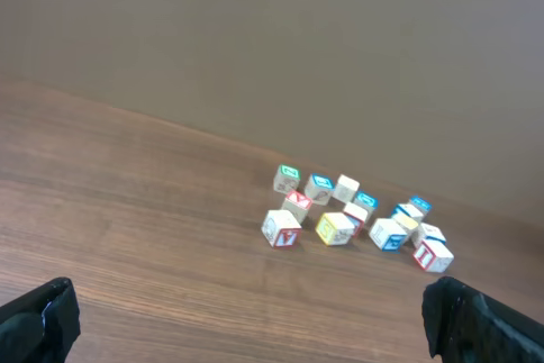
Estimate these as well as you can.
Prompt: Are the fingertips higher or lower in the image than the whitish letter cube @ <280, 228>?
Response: The fingertips are lower in the image.

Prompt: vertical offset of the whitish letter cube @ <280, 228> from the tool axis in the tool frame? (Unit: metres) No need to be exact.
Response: It's 0.17 metres down in the gripper's frame.

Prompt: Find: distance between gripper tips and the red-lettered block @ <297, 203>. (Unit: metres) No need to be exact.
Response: roughly 0.36 metres

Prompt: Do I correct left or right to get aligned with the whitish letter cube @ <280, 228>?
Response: Confirmed: right.

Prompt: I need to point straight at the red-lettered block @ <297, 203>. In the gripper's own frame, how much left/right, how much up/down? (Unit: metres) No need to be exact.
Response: Shift 0.05 metres right and 0.17 metres down.

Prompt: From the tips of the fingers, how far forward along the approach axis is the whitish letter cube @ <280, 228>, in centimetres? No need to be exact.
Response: I'd say 26 centimetres.

